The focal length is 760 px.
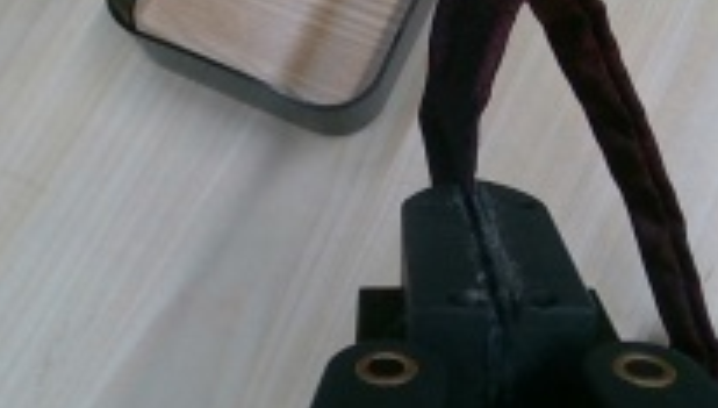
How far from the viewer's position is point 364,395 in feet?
0.23

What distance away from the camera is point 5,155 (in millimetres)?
273

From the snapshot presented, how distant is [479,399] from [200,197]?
0.20 m

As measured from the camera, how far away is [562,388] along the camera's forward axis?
3.19 inches

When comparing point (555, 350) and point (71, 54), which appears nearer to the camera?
point (555, 350)

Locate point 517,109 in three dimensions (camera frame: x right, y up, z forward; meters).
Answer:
(0.057, 0.033, 0.266)

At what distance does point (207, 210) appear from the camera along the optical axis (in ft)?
0.87

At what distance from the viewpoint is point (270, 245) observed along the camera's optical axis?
0.26 metres

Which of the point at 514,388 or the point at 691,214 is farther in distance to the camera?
the point at 691,214

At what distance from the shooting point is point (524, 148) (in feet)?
0.86

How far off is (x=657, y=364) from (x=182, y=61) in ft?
0.71

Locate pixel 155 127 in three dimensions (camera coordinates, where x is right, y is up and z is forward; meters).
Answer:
(-0.072, 0.027, 0.272)

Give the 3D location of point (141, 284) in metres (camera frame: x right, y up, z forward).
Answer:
(-0.073, -0.027, 0.259)

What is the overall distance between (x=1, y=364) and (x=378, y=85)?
0.15m

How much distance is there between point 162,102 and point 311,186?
63 millimetres

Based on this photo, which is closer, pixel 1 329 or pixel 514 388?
pixel 514 388

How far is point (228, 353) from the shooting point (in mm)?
252

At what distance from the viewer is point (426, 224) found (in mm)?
104

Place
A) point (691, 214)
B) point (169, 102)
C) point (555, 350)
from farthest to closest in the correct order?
point (169, 102) > point (691, 214) > point (555, 350)

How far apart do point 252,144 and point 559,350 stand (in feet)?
0.66

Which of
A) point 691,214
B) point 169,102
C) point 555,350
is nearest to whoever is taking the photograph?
point 555,350

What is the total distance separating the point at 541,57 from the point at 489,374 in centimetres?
20.8

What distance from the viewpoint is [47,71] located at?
28.0cm
